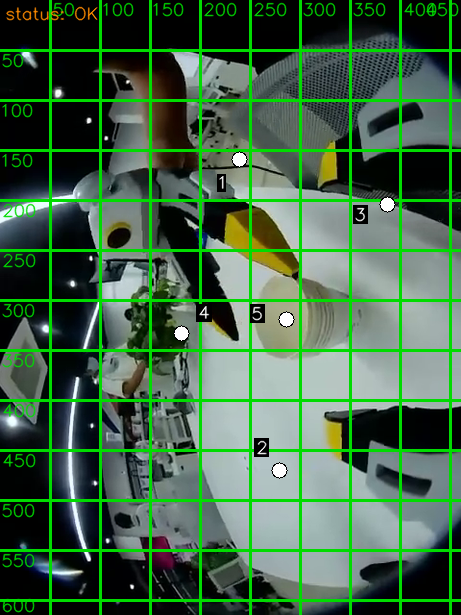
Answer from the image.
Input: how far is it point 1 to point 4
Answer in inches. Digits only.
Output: 103.4
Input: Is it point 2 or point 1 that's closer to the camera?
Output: point 2
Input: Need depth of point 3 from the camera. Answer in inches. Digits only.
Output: 6.3
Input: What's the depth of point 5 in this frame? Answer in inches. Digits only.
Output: 7.4
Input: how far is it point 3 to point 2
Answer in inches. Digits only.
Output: 19.1
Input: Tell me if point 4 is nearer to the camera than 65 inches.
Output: Yep
